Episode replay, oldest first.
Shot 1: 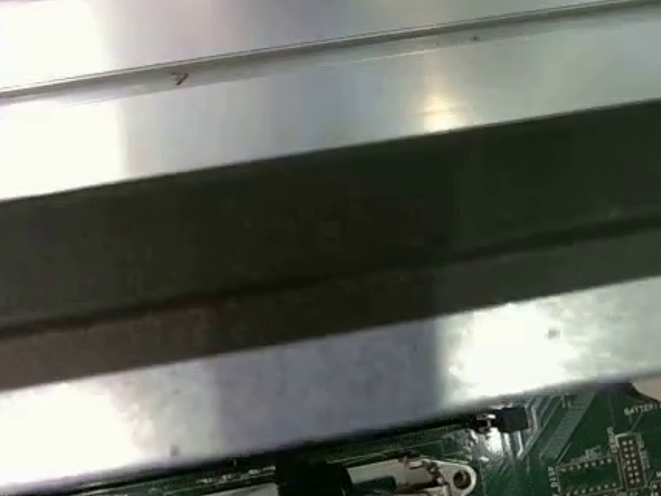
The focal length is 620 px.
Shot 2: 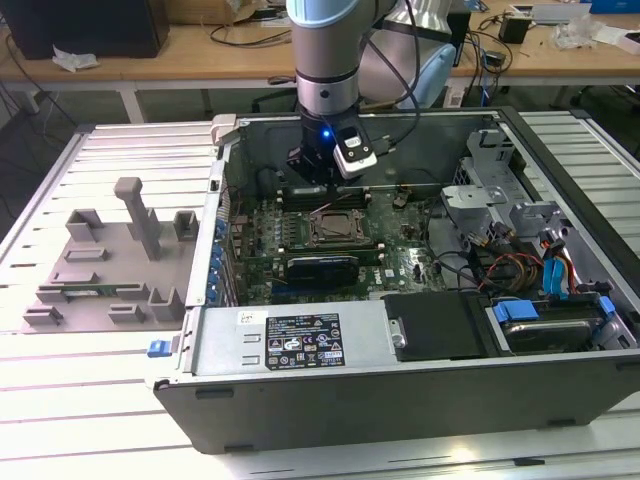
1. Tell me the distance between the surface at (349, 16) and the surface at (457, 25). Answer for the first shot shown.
41 mm
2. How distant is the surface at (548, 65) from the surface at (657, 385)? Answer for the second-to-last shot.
119 mm
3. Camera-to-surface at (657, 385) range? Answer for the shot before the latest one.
198 mm
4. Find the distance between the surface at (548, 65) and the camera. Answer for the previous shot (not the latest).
238 mm
